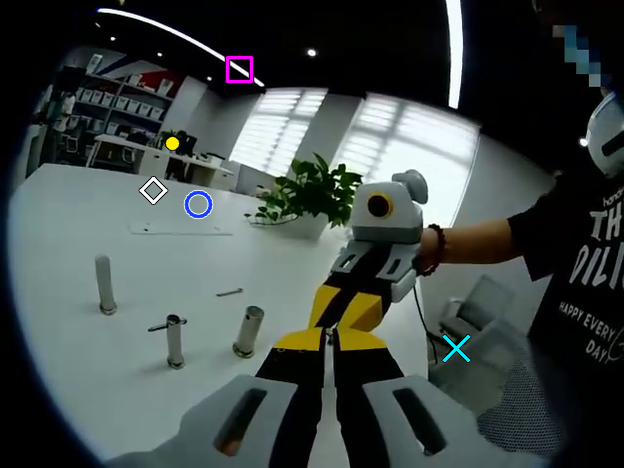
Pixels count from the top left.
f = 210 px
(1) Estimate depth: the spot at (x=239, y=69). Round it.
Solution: Around 2.7 m.
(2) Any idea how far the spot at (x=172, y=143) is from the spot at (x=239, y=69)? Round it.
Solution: Around 2.0 m.
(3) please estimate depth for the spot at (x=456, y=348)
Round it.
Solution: Around 1.4 m.
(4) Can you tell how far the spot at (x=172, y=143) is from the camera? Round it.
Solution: Around 2.3 m.
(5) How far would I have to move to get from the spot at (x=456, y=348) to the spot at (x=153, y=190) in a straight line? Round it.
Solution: Around 2.4 m.
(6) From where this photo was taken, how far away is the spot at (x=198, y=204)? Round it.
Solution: Around 0.7 m.
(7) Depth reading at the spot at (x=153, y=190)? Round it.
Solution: Around 0.5 m.
